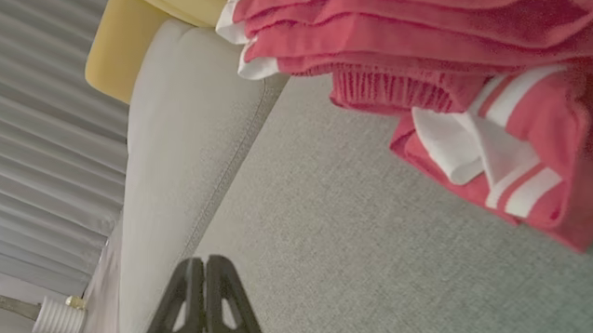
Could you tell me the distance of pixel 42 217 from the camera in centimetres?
375.8

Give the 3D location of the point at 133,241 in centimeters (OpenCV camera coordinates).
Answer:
(-30.8, 14.0, 82.9)

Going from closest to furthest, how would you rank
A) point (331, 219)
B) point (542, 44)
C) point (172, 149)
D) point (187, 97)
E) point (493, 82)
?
point (542, 44)
point (493, 82)
point (331, 219)
point (172, 149)
point (187, 97)

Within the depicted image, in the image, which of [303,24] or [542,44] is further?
[303,24]

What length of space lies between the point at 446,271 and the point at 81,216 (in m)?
4.200

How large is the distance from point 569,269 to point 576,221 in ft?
0.067

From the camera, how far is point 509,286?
0.167 metres

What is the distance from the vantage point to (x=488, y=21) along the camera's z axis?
14.3 centimetres

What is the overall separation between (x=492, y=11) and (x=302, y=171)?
184 millimetres

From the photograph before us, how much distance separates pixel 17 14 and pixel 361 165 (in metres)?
3.867

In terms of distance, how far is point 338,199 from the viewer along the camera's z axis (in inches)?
10.37

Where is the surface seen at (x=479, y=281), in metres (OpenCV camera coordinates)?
(0.065, 0.042, 0.176)

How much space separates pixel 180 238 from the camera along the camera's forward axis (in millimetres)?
663

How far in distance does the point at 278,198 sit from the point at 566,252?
19.3 cm

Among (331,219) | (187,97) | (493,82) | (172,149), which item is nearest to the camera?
(493,82)

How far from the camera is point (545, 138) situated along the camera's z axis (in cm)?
15.4

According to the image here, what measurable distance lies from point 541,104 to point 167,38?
2010mm

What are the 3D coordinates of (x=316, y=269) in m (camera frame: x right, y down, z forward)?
(0.011, 0.056, 0.250)

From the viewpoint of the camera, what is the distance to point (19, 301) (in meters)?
3.249

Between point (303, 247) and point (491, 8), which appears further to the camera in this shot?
point (303, 247)

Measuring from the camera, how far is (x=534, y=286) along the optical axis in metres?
0.161

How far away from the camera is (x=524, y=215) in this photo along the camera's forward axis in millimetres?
154

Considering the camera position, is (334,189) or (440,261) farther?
(334,189)
